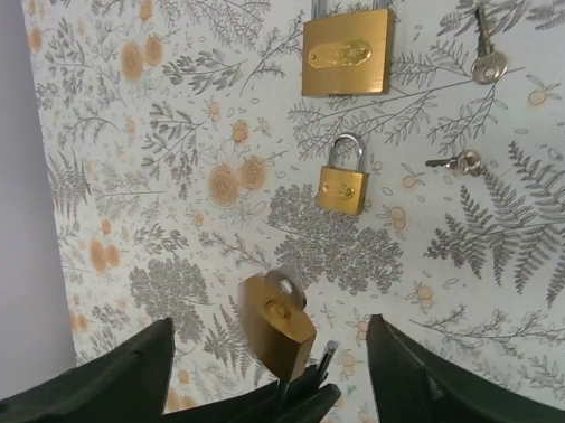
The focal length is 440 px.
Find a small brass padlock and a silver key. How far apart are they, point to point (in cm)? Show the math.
Small brass padlock: pixel (279, 329), depth ≈ 13.9 cm
Silver key: pixel (468, 162), depth ≈ 27.6 cm
Gap in the image plane ≈ 14.9 cm
Depth gap = 27.6 − 13.9 = 13.7 cm
Total distance = √(gap in the image plane² + depth gap²) = √(14.9² + 13.7²) = 20.2 cm
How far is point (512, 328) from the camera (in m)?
0.282
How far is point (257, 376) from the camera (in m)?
0.452
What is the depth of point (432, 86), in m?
0.280
